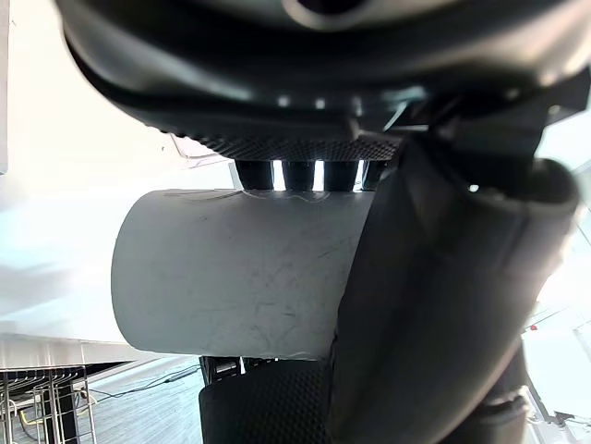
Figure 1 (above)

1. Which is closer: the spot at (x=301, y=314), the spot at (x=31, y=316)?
spot at (x=301, y=314)
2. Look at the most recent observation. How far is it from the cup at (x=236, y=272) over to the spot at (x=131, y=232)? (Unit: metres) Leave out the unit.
0.037
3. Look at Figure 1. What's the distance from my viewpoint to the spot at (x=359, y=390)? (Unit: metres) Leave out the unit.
0.061
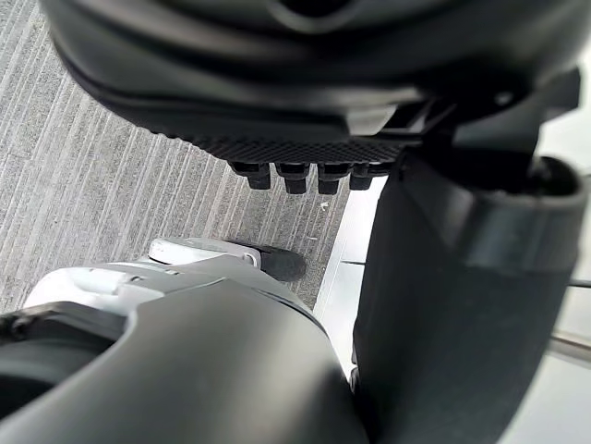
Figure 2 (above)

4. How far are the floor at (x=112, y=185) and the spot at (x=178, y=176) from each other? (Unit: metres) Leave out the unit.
0.129
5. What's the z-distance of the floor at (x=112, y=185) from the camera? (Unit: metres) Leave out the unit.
0.553
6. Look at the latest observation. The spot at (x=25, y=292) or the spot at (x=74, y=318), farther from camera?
spot at (x=25, y=292)
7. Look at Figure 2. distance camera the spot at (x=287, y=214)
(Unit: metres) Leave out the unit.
0.600
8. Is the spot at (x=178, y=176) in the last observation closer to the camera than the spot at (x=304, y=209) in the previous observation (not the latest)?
Nope.
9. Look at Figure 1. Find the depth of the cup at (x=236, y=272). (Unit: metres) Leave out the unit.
0.083
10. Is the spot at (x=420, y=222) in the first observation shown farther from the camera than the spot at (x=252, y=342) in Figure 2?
Nope.
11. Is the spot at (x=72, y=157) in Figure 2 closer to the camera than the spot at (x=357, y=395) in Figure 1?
Nope.
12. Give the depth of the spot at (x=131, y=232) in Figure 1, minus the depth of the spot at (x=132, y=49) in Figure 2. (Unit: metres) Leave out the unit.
0.045
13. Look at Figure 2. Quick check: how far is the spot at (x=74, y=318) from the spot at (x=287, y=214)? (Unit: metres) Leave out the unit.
0.537
